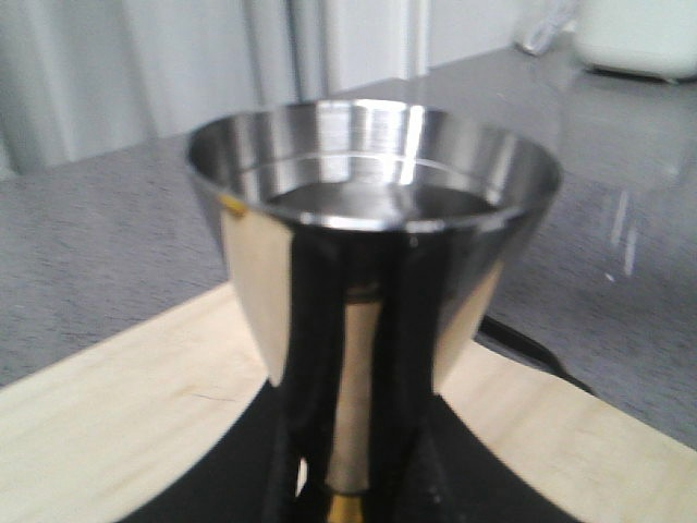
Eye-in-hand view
Is the spot at <320, 438> nearer than 0.1 m to the camera or not? Write 1 for yes and 0 for no.
1
Based on this photo, what's the distance between the spot at <270, 73> and the spot at <438, 472>? (in m)
0.686
Next: the spot at <317, 29> or the spot at <438, 472>, which is closer to the camera?
spot at <438, 472>
distance camera the spot at <472, 376>
(in m)
0.258
From the viewpoint of this shot, is the spot at <492, 476> under 0.044 m away? Write 1 for yes and 0 for no.
0
